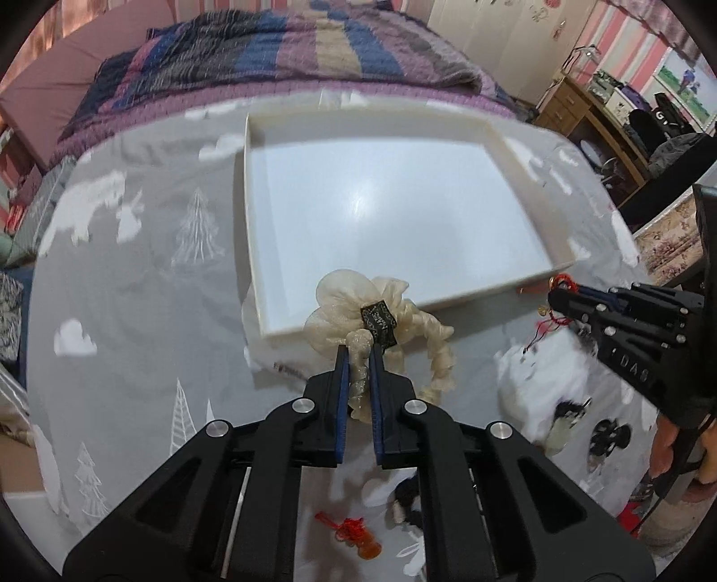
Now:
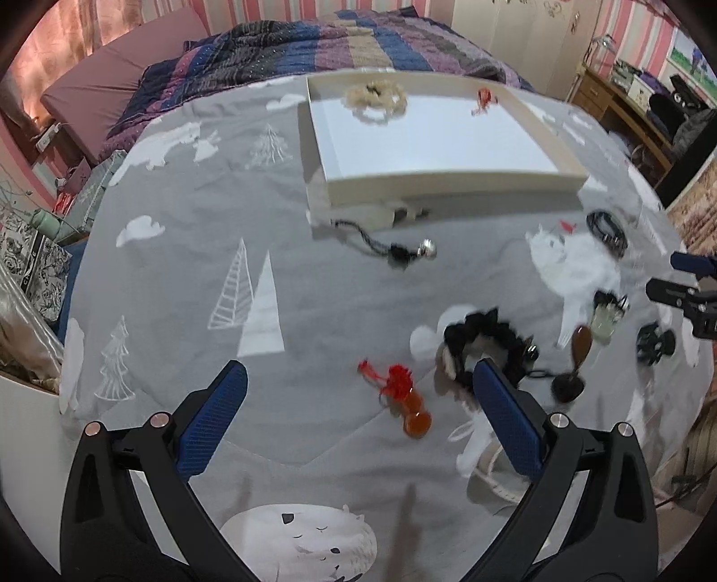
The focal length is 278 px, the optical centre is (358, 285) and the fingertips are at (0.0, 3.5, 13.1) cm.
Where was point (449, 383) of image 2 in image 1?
[397, 523]
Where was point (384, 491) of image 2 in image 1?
out of view
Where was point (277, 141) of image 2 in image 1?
[207, 221]
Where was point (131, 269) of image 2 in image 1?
[77, 392]
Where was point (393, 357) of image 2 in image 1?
[346, 504]
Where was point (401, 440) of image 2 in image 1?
[356, 559]
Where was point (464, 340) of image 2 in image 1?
[412, 495]
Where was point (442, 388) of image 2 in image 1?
[391, 524]
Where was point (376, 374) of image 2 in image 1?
[331, 519]
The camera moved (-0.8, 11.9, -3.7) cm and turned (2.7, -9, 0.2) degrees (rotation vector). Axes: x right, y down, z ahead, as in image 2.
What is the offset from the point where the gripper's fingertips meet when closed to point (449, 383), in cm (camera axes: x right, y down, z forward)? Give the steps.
In image 1: (397, 523)
Lens distortion: too large to triangulate
Estimated depth: about 17.5 cm
Right of the camera: about 6.3 cm
Down from the camera: about 6.7 cm
From the fingertips = (right, down, depth) - fingertips = (6.3, 6.7, 17.5) - (0.0, 3.5, 13.1) = (6.3, 3.2, 4.4) cm
Between the fingers? no
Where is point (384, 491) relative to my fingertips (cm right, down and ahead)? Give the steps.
In image 1: out of view, so can't triangulate
Estimated depth: about 14.2 cm
Right of the camera: about 1.7 cm
Down from the camera: about 13.2 cm
From the fingertips = (right, down, depth) - fingertips = (1.7, 13.2, 14.2) - (0.0, 3.5, 13.1) = (1.7, 9.7, 1.1) cm
Between the fingers? no
